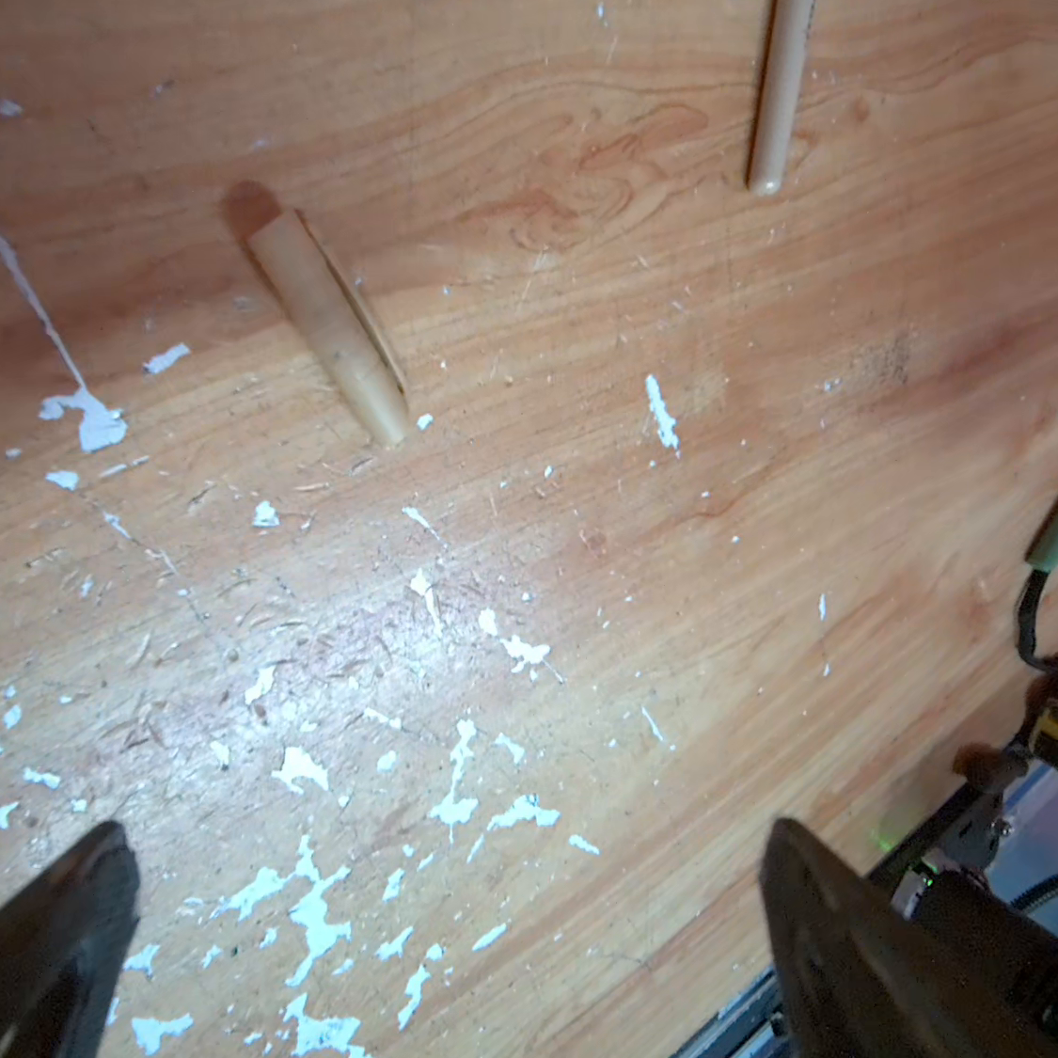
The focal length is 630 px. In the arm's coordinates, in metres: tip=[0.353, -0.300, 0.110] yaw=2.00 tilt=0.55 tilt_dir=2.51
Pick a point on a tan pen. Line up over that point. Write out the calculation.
Tan pen: at (781, 108)
Spot straight below the gripper: (283, 632)
Offset right in the picture ≈ 0.172 m
Offset up in the picture ≈ 0.142 m
Picture right, in the arm's axes = (cos(yaw), sin(yaw)) = (cos(2.00), sin(2.00)) = (-0.416, 0.909)
Picture up, in the arm's axes = (-sin(yaw), cos(yaw)) = (-0.909, -0.416)
Move = offset right · picture right + offset up · picture up = 0.172 · (-0.416, 0.909) + 0.142 · (-0.909, -0.416) = (-0.201, 0.097) m
Target = tip + move = (0.353, -0.300) + (-0.201, 0.097) = (0.152, -0.203) m
Distance to move = √((-0.201)² + 0.097²) = 0.223 m
Lined up to begin with (within 0.02 m)? 0.223 ≥ 0.02, so no
